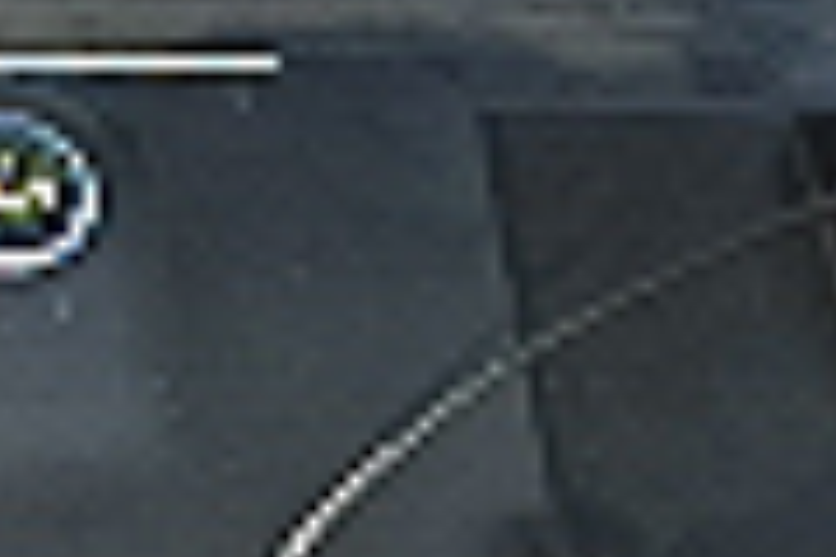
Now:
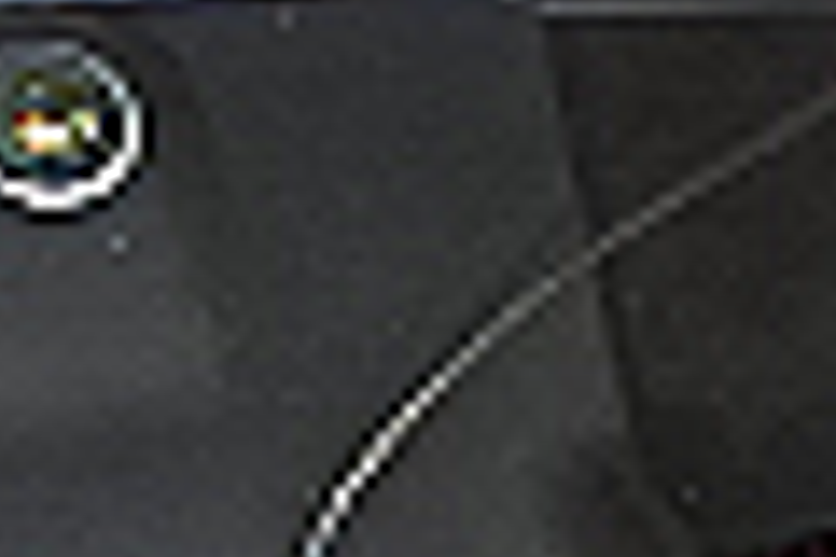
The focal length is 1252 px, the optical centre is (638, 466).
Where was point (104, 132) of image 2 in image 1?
[61, 203]
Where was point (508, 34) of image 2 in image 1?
[451, 128]
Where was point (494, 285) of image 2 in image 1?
[435, 369]
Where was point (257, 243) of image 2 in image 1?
[205, 315]
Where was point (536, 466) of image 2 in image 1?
[466, 536]
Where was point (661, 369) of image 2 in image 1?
[579, 447]
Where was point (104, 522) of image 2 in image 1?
out of view
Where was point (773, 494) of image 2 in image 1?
out of view
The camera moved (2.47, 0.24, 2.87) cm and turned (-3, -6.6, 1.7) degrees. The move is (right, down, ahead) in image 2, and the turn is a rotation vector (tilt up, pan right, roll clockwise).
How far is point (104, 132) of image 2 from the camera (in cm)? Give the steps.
In image 1: (61, 203)
Lens distortion: small
Corrected for the turn = (61, 203) rotated by (3, 6.6, -1.7) degrees = (214, 162)
Shift in x = 214 - 104 = 110 px
Pixels from centre = 214 - 638 = -424 px
Depth = (focal length * move right - pixels from centre * move ahead) / shift = (1252 * 2.47 - (-424) * 2.87) / 110 = (3092.44 - (-1216.88)) / 110 = 4309.32 / 110 = 39.2 cm
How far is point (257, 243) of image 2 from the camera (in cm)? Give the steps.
In image 1: (205, 315)
Lens distortion: small
Corrected for the turn = (205, 315) rotated by (3, 6.6, -1.7) degrees = (353, 264)
Shift in x = 353 - 257 = 96 px
Pixels from centre = 353 - 638 = -285 px
Depth = (focal length * move right - pixels from centre * move ahead) / shift = (1252 * 2.47 - (-285) * 2.87) / 96 = (3092.44 - (-817.95)) / 96 = 3910.39 / 96 = 40.7 cm
